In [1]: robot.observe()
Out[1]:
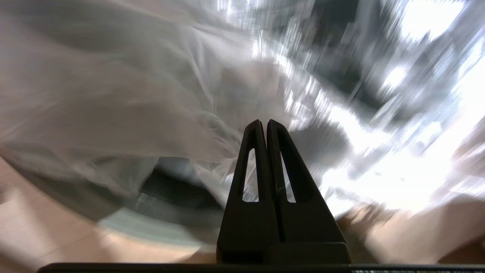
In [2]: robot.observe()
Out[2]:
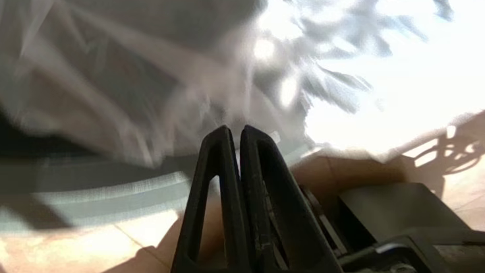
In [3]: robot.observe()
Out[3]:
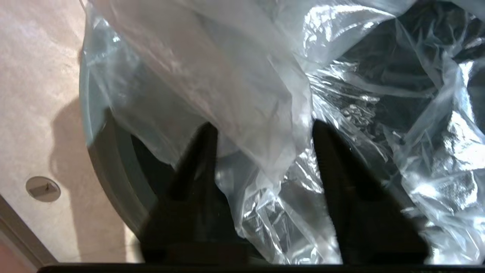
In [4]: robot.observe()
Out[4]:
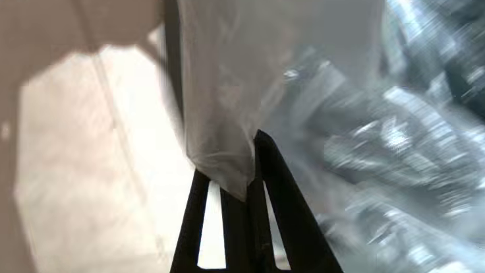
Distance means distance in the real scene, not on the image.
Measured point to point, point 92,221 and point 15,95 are 7 inches apart.
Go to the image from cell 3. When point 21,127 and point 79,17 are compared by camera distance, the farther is point 21,127.
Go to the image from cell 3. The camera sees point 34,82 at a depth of 16 inches.
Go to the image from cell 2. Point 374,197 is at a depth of 29 inches.
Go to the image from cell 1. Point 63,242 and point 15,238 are 3 inches apart.
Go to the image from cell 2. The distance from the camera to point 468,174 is 36 inches.
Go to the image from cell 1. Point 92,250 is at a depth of 22 inches.
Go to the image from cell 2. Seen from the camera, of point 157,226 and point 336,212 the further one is point 336,212.
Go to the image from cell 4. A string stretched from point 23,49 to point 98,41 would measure 3 inches.
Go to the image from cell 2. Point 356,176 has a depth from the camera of 30 inches.
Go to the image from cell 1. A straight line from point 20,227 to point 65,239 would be 3 inches long.
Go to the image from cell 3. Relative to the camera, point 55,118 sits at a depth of 17 inches.
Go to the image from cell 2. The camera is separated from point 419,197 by 30 inches.
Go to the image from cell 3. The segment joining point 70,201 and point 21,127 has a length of 7 inches.
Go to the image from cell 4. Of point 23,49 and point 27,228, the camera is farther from point 27,228.
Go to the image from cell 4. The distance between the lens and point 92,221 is 21 inches.
